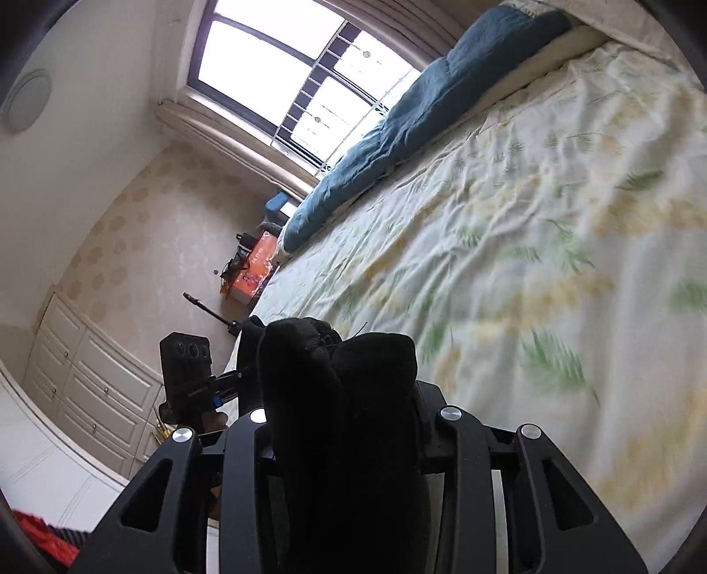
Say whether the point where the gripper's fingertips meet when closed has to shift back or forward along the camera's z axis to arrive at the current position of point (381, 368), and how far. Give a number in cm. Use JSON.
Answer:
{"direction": "back", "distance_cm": 4.4}

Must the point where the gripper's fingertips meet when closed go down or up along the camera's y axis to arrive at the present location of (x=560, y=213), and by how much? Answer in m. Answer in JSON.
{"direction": "up", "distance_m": 0.104}

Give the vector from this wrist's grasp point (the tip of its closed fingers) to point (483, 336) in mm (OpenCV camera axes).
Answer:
(91, -6, 53)

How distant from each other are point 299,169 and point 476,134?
6.355 feet

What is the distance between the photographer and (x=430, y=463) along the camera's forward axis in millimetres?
66

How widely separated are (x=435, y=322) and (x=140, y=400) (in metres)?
2.415

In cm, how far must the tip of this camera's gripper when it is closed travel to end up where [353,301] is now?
28.0

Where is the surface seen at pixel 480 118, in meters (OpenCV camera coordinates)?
(0.230, -0.331, 0.392)

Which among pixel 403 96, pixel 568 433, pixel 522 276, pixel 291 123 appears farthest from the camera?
pixel 291 123

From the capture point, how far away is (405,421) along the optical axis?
7.7 centimetres

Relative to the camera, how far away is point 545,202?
0.192 meters

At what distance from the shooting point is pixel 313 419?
7.3 cm

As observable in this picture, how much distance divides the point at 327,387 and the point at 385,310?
0.811 ft

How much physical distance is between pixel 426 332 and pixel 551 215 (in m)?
0.155

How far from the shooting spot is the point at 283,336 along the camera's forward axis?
0.258ft

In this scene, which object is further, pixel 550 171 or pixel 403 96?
pixel 403 96

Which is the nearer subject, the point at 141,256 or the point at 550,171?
the point at 550,171

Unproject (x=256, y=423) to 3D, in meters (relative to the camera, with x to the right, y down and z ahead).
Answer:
(-0.033, 0.042, 0.076)

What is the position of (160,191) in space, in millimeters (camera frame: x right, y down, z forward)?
(-1884, -981, 1929)

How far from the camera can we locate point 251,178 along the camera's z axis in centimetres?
231.1

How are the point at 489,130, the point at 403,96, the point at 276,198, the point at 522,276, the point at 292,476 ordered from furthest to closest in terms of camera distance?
the point at 276,198 → the point at 403,96 → the point at 489,130 → the point at 522,276 → the point at 292,476

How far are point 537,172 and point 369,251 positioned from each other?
318 mm

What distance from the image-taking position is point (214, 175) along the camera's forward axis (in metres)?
2.221

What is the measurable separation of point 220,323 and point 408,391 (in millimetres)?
2330

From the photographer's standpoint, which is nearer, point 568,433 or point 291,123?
point 568,433

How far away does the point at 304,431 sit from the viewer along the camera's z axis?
71 mm

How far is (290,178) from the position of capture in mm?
2037
